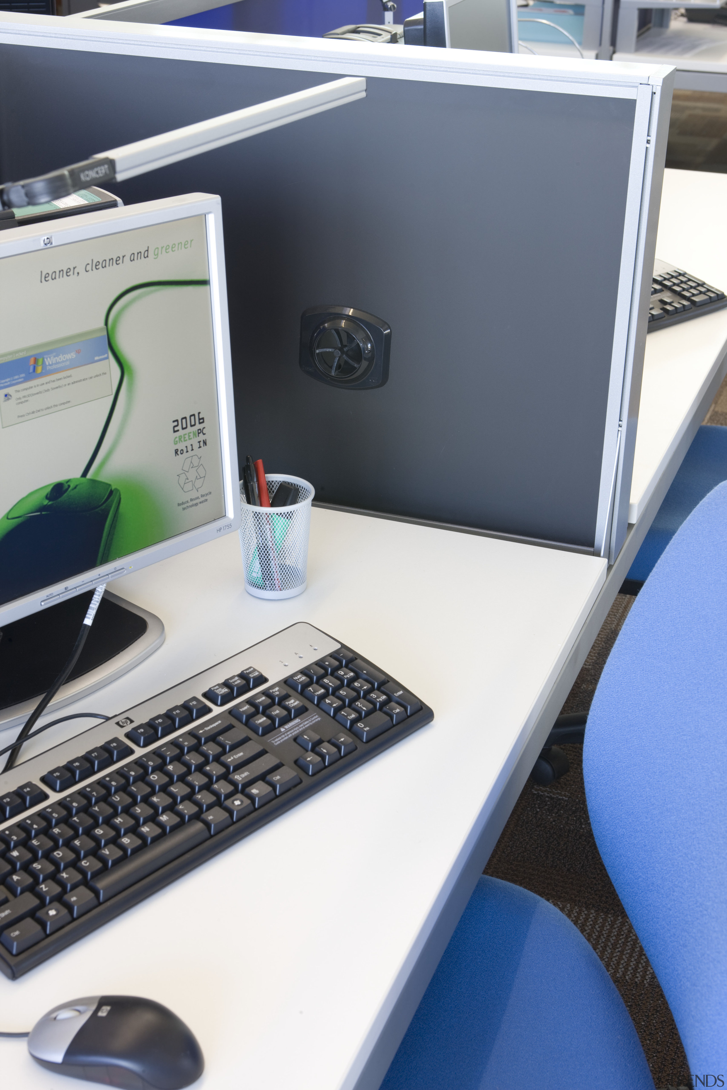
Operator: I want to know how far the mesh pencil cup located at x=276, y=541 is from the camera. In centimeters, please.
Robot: 118.4 cm
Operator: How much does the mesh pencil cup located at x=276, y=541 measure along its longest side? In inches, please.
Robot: 3.8 in
